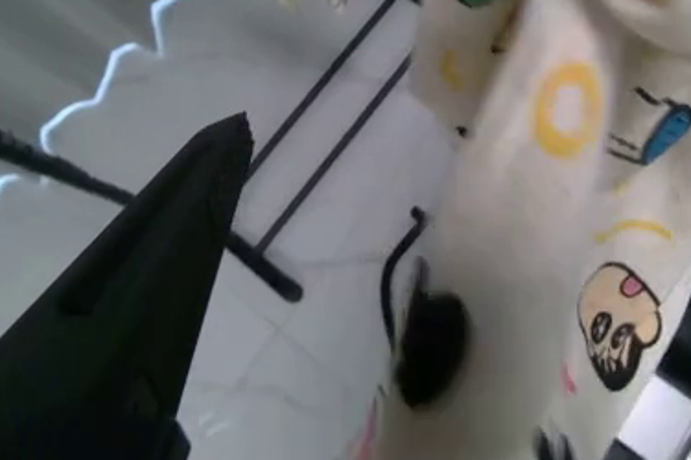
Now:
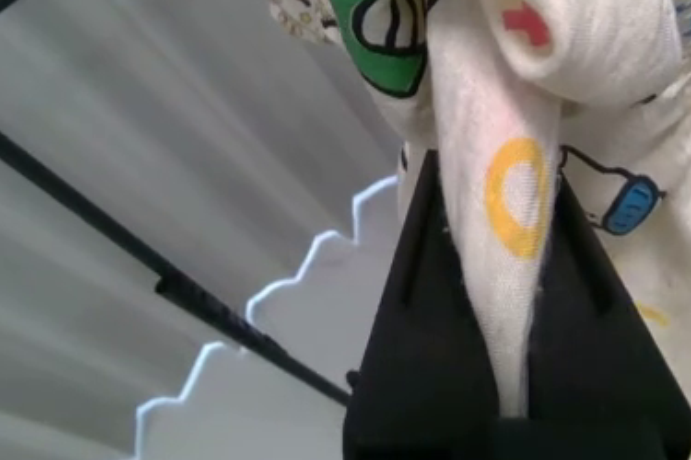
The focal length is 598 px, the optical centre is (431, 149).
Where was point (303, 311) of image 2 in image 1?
[108, 132]
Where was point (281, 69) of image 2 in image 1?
out of view
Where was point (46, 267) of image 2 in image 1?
out of view
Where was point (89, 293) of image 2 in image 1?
out of view
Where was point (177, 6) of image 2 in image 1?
out of view
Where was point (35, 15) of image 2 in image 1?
out of view
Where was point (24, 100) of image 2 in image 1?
out of view
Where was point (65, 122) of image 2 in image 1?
out of view
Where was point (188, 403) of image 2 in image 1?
out of view
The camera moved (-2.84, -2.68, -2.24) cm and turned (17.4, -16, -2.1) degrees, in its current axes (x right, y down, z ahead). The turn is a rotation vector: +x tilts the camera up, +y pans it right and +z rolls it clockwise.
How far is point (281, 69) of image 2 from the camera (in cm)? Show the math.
Same point in image 1: out of view, so can't triangulate
Depth by eye ~ 137.0 cm
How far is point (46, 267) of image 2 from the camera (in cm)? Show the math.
Same point in image 1: out of view, so can't triangulate
Depth by eye ~ 117.6 cm
